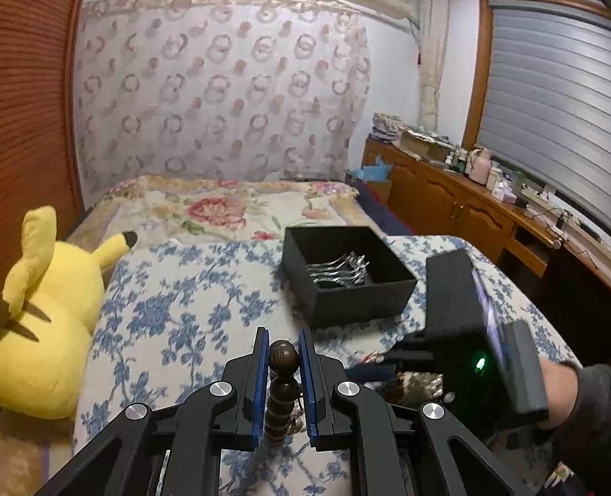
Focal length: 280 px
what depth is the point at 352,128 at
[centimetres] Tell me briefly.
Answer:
Estimated at 218.0 centimetres.
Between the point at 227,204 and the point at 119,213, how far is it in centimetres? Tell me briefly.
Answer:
Straight line: 48.6 centimetres.
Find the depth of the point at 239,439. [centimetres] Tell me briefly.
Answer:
About 6.1 centimetres.
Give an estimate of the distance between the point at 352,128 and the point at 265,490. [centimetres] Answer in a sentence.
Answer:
They're about 240.3 centimetres apart.
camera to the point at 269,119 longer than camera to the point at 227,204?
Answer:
yes
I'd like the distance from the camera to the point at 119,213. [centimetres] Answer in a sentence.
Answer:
Its depth is about 93.2 centimetres.
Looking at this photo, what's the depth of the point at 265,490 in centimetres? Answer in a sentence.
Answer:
It's 14.0 centimetres away.
